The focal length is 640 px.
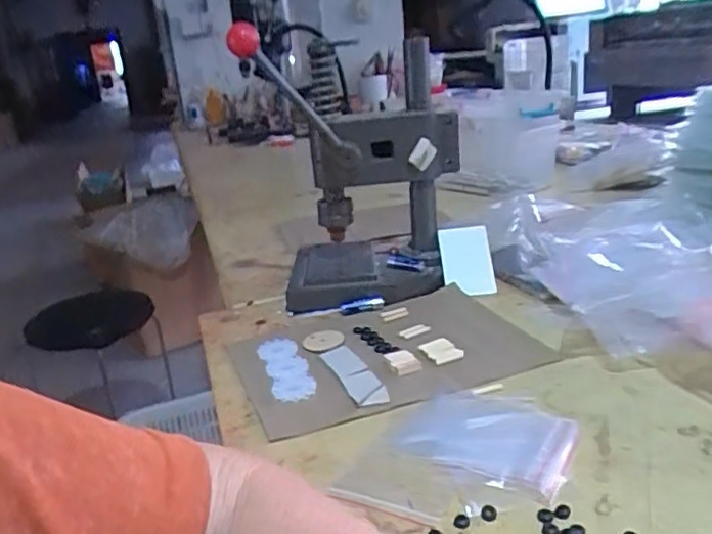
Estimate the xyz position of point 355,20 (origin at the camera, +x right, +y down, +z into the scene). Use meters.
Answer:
(-0.002, -0.803, 2.085)

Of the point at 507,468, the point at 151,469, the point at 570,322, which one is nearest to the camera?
the point at 151,469

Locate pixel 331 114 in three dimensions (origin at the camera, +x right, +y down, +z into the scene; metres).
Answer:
(-0.028, -0.179, 0.746)

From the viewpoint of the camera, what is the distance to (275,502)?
10.10 inches

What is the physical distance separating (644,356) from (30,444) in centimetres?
50.8

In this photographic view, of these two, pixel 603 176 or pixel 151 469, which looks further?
pixel 603 176

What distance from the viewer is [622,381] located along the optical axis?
0.557 m

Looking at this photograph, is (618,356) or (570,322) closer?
(618,356)

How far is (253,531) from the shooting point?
0.825 feet

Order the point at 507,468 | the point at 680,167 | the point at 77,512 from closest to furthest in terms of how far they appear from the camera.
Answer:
the point at 77,512
the point at 507,468
the point at 680,167

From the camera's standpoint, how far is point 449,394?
0.547 metres

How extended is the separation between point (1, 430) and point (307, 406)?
34.5 cm

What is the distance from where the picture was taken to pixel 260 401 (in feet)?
1.860

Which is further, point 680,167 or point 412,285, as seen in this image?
point 680,167

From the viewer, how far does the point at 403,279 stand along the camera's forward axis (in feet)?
2.580

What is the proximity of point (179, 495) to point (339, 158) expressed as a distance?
53.3cm

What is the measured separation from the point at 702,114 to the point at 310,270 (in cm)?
60.1

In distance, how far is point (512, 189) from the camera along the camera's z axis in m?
1.266

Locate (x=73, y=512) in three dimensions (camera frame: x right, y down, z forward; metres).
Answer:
(-0.097, 0.084, 0.220)

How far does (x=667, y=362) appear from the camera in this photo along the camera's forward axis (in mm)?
573

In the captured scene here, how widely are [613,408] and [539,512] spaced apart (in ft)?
0.470

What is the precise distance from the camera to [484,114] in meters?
1.359

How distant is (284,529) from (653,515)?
26.7cm
